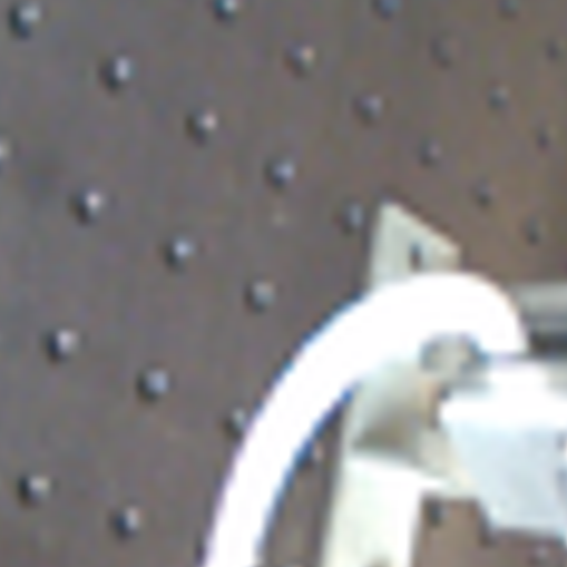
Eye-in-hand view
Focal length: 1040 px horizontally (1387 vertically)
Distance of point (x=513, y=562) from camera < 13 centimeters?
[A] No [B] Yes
A
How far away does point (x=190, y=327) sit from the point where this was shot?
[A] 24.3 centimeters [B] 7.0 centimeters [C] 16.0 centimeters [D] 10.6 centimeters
A
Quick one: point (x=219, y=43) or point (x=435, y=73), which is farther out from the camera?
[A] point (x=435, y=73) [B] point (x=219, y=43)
A
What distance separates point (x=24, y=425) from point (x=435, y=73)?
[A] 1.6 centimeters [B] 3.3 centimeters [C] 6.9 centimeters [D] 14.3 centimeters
D
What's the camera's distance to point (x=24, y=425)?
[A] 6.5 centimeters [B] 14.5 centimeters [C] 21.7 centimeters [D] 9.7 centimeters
C
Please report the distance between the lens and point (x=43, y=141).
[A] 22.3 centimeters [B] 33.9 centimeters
A
